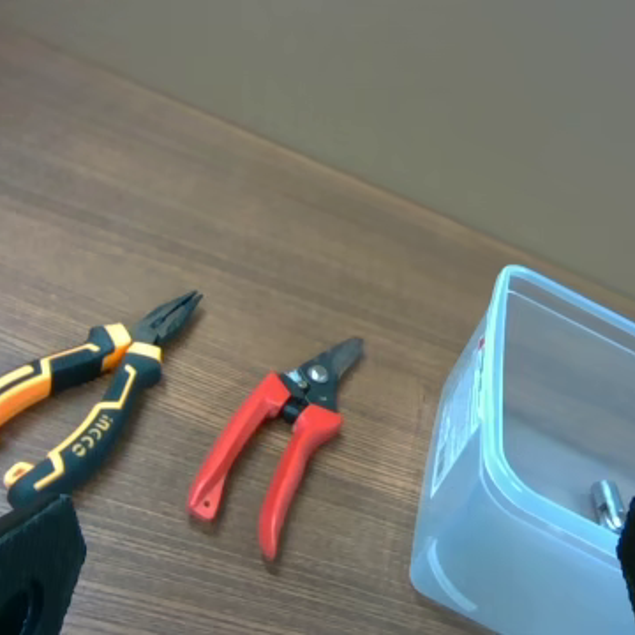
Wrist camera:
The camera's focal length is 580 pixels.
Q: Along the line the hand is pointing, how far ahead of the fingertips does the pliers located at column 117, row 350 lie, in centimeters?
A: Around 18.0 cm.
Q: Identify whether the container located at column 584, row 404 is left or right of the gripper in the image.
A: Right.
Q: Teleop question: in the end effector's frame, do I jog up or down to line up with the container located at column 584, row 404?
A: Down.
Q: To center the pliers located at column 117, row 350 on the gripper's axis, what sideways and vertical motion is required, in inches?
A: 4.7 in left and 2.7 in down.
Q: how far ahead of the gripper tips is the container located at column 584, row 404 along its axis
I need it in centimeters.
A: Around 23.5 cm.
